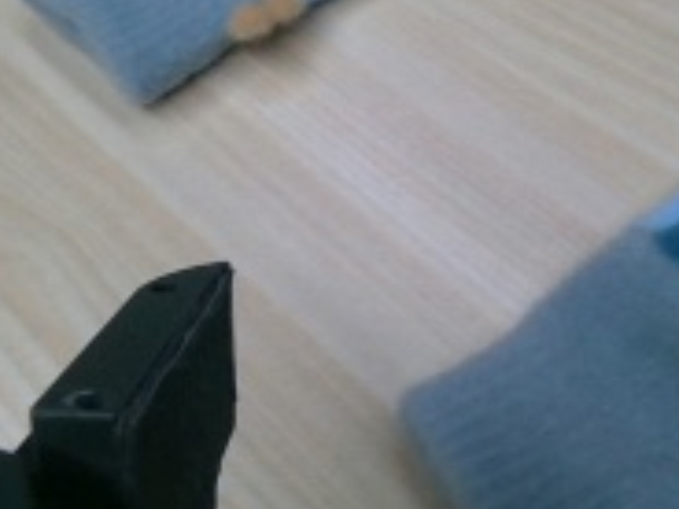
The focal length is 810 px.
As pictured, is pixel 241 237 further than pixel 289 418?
Yes

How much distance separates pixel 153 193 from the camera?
187 mm

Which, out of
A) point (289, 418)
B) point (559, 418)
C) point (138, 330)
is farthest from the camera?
point (289, 418)

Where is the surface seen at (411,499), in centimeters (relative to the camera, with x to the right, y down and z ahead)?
(1.3, 4.5, 14.8)

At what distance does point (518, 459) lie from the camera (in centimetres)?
13.3

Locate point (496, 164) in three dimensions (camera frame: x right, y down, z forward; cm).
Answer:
(3.6, -2.0, 17.9)

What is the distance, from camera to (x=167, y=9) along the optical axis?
19.4cm

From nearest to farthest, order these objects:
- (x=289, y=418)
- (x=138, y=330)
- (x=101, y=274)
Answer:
(x=138, y=330), (x=289, y=418), (x=101, y=274)

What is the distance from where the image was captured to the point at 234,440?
157 mm

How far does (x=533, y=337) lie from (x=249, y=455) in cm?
5.9

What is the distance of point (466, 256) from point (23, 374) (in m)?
0.10

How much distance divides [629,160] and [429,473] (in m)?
0.08

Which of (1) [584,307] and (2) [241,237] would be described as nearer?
(1) [584,307]

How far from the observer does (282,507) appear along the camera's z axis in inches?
5.92

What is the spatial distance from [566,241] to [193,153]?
0.289 feet

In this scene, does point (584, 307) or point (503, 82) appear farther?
point (503, 82)

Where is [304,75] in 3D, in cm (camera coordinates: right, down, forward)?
(-0.8, -4.4, 19.8)

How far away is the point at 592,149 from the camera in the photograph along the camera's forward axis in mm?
178

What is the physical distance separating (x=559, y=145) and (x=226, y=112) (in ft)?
0.26

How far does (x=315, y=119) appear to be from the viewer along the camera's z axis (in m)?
0.19

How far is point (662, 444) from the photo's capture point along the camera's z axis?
131mm

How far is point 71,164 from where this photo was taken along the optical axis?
194mm

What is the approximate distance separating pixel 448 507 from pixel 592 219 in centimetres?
6.8
